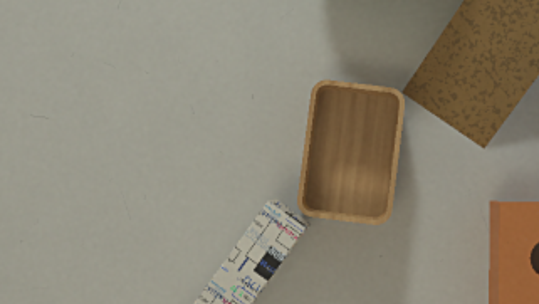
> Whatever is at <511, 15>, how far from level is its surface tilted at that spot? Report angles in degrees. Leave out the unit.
26
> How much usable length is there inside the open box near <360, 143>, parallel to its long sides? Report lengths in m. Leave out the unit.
0.08
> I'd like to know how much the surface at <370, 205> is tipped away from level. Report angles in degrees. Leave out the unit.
1
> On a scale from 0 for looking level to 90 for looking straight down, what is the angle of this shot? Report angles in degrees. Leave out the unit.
84
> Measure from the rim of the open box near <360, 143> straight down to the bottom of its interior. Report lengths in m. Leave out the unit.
0.04
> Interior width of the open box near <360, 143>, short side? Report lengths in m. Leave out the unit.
0.06
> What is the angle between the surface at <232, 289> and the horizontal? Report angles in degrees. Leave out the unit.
0
